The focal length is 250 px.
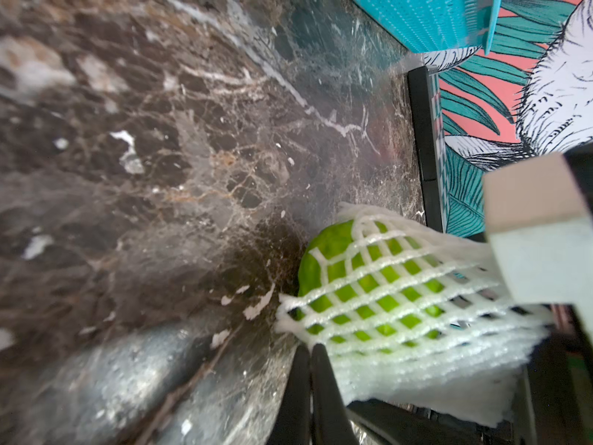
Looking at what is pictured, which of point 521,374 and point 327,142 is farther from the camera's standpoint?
point 327,142

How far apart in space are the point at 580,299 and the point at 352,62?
0.217 metres

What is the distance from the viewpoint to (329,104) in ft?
0.581

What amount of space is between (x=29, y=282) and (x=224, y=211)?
5.7 cm

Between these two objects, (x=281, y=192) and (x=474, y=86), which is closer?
(x=281, y=192)

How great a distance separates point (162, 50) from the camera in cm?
8.6

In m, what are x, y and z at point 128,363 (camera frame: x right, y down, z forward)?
(-0.049, 0.039, 0.078)

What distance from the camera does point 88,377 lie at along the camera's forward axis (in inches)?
2.77

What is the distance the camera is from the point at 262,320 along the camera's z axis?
4.72 inches

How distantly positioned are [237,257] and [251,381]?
5.2 centimetres

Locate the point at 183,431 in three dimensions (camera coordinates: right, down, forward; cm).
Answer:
(-3.8, 6.7, 9.0)

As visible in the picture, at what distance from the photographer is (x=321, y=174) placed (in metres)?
0.166

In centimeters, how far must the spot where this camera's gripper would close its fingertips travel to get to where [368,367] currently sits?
2.8

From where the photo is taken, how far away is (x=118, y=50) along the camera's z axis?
0.251 ft

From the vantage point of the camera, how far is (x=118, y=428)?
75mm

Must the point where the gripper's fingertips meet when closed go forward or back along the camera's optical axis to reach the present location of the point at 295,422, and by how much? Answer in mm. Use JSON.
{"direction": "back", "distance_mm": 34}

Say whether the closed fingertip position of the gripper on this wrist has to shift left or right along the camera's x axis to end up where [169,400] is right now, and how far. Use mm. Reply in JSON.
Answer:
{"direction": "left", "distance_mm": 47}

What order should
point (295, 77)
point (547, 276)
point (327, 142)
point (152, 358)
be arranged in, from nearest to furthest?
point (547, 276), point (152, 358), point (295, 77), point (327, 142)

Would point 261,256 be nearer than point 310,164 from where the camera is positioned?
Yes

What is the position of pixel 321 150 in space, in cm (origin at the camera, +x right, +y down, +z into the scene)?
(1.7, -4.6, 16.7)

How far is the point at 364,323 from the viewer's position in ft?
0.324

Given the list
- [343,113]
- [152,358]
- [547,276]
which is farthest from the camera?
[343,113]

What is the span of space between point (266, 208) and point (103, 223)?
0.212 ft

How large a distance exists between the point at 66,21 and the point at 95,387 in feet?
0.299

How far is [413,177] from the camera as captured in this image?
0.388 metres

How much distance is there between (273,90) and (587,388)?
17.2cm

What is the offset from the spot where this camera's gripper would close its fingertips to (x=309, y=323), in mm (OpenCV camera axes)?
(0, -7, 13)
